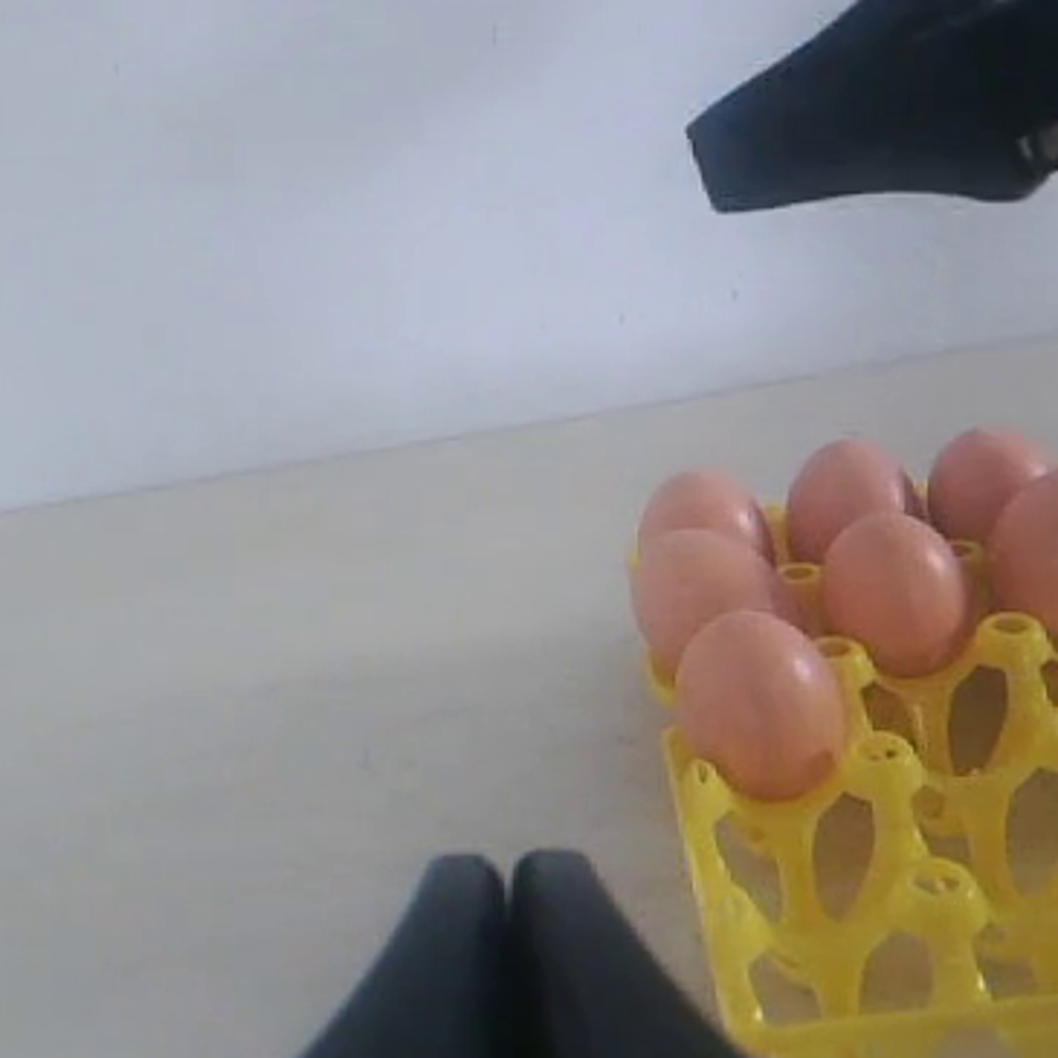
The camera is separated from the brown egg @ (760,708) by 348 mm.
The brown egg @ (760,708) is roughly 46 mm across.
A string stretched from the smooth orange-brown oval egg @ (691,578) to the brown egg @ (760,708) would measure 66 mm.
